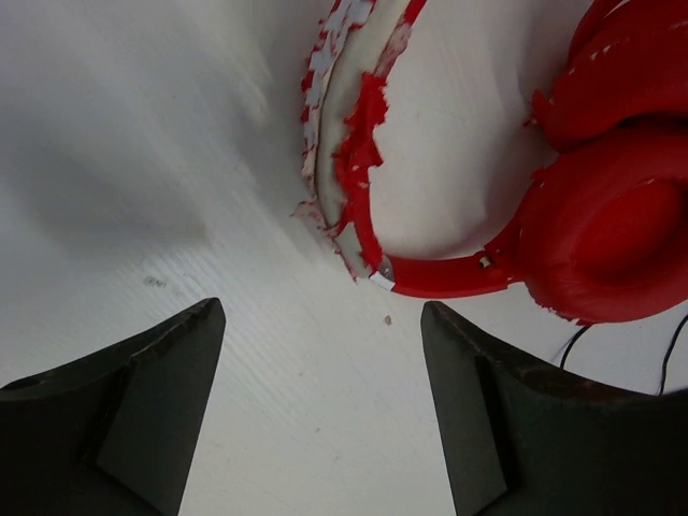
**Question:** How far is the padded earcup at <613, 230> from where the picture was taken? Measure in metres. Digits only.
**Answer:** 0.19

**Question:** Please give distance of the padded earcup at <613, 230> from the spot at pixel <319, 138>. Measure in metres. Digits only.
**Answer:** 0.15

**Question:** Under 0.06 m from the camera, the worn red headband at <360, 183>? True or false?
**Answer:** false

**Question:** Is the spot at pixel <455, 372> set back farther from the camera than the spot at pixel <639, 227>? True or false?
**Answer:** false

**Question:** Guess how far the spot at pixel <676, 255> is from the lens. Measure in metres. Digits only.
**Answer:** 0.19

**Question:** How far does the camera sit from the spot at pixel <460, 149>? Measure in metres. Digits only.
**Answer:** 0.20

